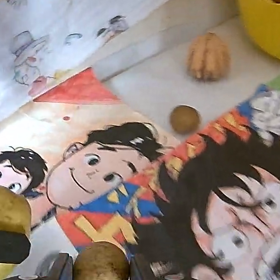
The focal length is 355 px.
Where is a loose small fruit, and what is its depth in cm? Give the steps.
Position in the image: (185, 117)
Endpoints: (168, 120), (201, 120)
Span in pixels = 201 - 168 = 33 px
Actual span ≈ 3.1 cm
Distance = focal length · actual span / span in pixels = 355 · 3.1 / 33 = 33.3 cm
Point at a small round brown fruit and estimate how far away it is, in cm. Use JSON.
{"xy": [100, 270], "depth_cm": 12.7}
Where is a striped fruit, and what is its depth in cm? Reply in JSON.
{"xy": [208, 56], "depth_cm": 34.8}
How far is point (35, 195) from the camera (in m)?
0.320
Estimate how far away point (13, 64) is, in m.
0.306
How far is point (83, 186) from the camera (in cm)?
31.3
